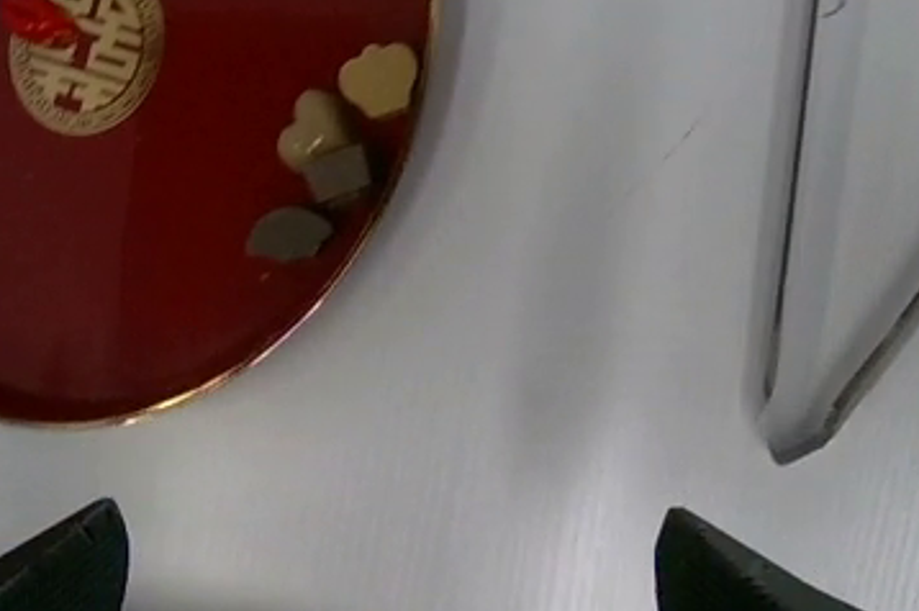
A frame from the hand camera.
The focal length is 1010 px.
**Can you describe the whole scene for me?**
A dark red, gold-rimmed round plate or tray sits at the upper left on a pale surface, with a round gold emblem and four small pieces in tan and grey on it. A clear, transparent object with angled edges lies at the right. Two dark gripper tips show at the bottom corners.

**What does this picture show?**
It shows a robot gripper's view of a pale surface with part of a red, gold-rimmed plate or tray holding a few small pieces, and a clear object off to the right.

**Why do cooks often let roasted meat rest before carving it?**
Resting helps the meat hold on to more of its juices when it is cut.

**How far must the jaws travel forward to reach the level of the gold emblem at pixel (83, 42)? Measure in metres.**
~0.280 metres

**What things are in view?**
Red plate or tray, gold emblem, small tan and grey pieces, clear object, gripper tips

